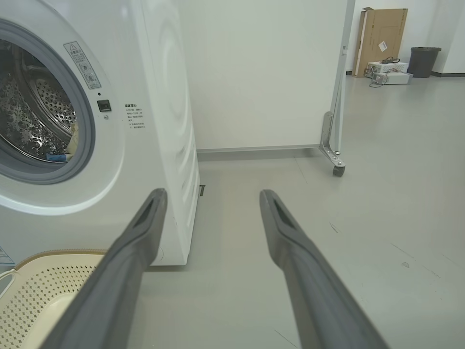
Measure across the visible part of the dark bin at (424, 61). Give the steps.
Actual span ≈ 22.3 cm
Opposite edges: (410, 59), (433, 63)
Apparent span = √((433 - 410)² + (63 - 59)²) = 23 px
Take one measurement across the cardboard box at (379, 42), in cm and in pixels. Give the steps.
Actual span ≈ 44.3 cm
Opposite edges: (357, 39), (399, 45)
Apparent span = √((399 - 357)² + (45 - 39)²) = 42 px
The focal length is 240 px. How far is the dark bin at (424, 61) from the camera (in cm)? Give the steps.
Depth = focal length × actual span / apparent span = 240 × 22.3 / 23 = 232.7 cm
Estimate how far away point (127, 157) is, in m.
0.446
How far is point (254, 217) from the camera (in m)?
0.784
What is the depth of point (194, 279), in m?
0.607
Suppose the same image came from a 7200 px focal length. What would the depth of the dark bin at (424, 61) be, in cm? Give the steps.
Depth = focal length × actual span / apparent span = 7200 × 22.3 / 23 = 6980.9 cm
